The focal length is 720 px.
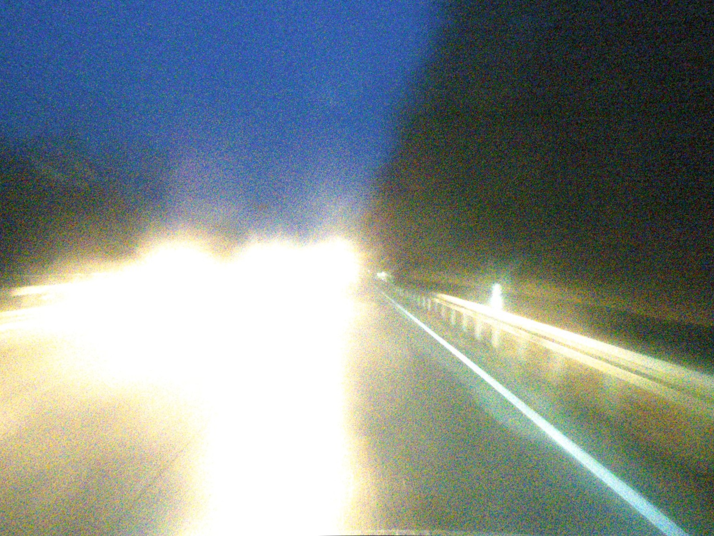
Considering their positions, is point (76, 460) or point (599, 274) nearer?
point (76, 460)

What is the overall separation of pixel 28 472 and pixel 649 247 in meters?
12.5

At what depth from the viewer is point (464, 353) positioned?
506 inches

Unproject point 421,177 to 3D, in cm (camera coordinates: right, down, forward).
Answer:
(414, -552, 4618)

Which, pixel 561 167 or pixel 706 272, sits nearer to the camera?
pixel 706 272

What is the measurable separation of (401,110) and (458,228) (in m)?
14.0

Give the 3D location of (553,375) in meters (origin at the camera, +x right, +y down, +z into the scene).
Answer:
(2.82, 1.47, 10.26)

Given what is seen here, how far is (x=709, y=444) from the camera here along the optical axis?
6.19 meters

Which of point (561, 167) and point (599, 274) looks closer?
point (599, 274)

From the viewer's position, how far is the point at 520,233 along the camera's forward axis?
29157 mm

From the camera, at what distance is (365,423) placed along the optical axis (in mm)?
7107

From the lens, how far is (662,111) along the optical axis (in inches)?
611

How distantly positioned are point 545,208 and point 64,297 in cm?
1701

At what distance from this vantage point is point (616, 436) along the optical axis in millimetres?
6602

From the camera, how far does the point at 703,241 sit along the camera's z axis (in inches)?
468

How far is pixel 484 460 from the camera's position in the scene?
5808mm

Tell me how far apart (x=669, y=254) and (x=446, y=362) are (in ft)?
15.5

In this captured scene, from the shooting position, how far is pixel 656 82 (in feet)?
47.2

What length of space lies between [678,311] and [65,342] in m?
10.7

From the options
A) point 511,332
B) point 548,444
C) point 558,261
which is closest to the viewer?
point 548,444

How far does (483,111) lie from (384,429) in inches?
817

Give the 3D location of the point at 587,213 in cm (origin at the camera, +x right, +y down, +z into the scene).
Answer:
(627, -141, 1940)

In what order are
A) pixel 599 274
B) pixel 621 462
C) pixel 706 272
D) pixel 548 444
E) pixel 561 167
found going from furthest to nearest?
1. pixel 561 167
2. pixel 599 274
3. pixel 706 272
4. pixel 548 444
5. pixel 621 462
